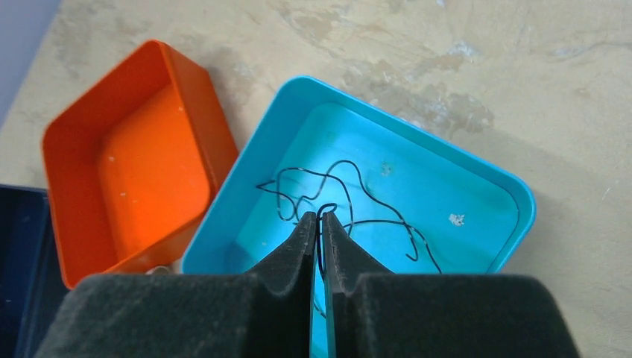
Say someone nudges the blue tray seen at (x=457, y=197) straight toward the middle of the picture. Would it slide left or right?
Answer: Left
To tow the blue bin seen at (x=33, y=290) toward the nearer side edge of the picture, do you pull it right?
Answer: No
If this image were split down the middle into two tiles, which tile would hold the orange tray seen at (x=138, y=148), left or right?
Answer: Left
